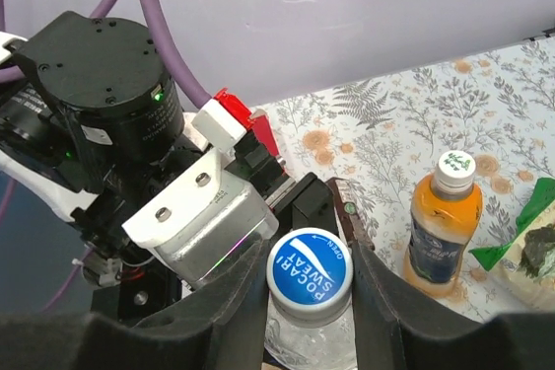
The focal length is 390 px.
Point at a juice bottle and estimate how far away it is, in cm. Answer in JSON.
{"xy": [447, 204], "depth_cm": 32.6}
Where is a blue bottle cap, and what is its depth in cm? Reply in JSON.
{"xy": [309, 266], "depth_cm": 12.6}
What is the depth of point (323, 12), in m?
0.645
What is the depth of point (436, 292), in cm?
44.9
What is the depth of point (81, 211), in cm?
43.0
